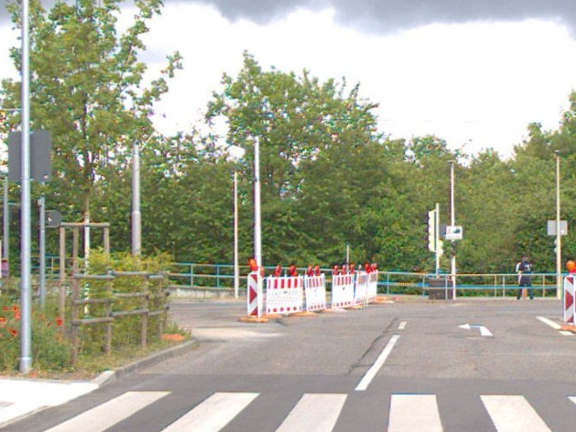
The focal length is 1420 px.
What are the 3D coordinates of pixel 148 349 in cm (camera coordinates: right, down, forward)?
(-216, 198, 2240)

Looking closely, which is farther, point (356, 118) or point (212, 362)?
point (356, 118)

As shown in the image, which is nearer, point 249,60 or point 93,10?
point 93,10

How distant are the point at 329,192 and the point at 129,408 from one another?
54.5 m

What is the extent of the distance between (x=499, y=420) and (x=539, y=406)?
146 centimetres

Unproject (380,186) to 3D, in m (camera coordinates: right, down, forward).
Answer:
(4.50, -1.41, 69.40)

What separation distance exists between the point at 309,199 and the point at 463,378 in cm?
4913

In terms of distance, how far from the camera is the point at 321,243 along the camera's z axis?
6710 cm

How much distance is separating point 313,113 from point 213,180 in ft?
21.3

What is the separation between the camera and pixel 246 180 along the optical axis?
227 feet

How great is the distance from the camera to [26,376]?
1752cm

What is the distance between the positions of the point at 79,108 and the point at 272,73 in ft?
162

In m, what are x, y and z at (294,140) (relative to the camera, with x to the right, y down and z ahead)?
(0.34, -3.53, 70.04)

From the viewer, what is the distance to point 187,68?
77.8ft

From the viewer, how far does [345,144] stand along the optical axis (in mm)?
67563

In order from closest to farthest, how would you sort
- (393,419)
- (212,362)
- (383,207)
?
(393,419), (212,362), (383,207)

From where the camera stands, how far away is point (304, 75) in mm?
66907

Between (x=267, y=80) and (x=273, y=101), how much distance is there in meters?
3.31

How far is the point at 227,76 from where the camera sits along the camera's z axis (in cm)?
7261

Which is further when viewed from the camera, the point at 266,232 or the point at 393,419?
the point at 266,232

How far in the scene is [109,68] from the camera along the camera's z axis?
72.7ft

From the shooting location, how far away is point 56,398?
15.5 metres

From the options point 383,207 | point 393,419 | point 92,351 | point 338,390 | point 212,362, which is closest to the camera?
point 393,419
